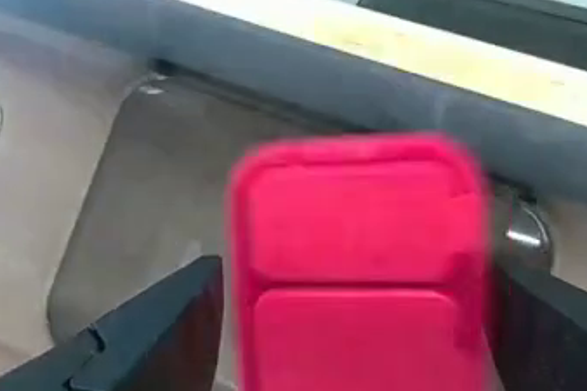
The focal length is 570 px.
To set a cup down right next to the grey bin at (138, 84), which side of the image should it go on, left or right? left
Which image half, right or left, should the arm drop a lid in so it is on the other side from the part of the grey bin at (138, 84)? right
